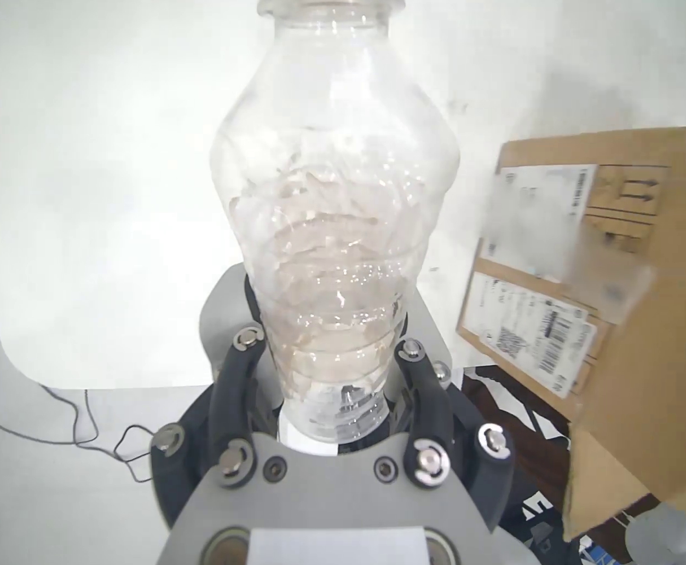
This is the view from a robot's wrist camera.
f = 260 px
Estimate how far from the lens the surface at x=87, y=411 is. Use cm. Reply in plain English.
Answer: That's 82.1 cm.
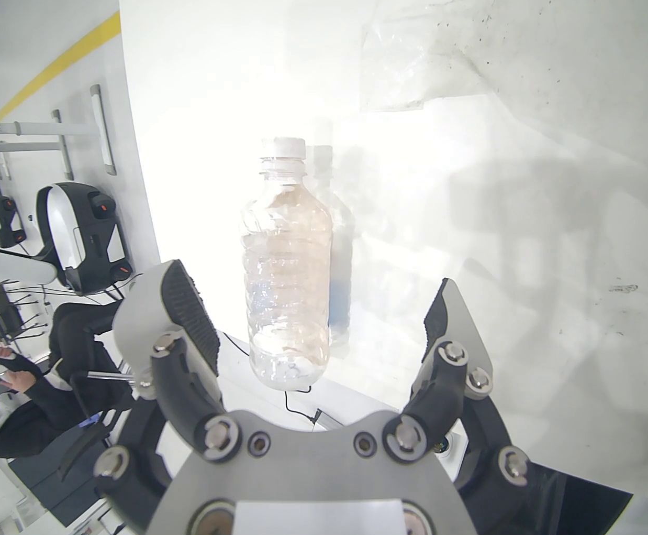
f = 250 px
Estimate how far from the lens the surface at x=136, y=86 is. Use cm. Reply in plain English.
Answer: That's 24.5 cm.
